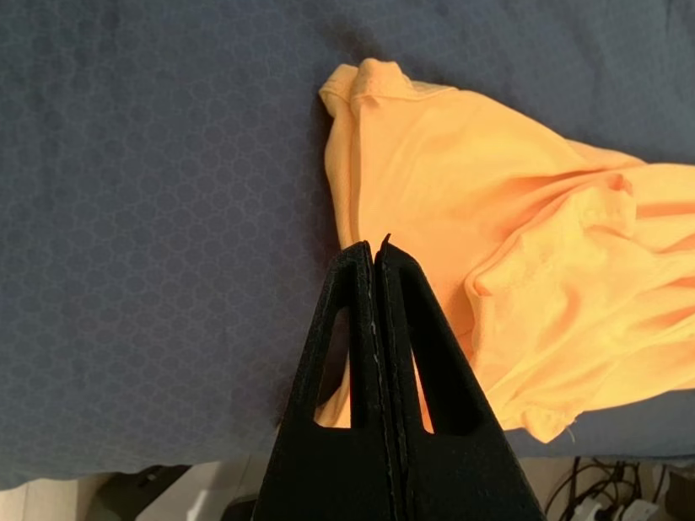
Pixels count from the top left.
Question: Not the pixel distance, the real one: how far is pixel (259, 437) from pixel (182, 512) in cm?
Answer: 36.5 cm

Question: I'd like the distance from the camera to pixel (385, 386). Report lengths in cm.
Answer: 9.0 cm

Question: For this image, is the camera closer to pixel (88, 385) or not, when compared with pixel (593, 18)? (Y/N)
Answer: Y

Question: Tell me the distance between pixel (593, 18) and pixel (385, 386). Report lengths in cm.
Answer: 31.7 cm

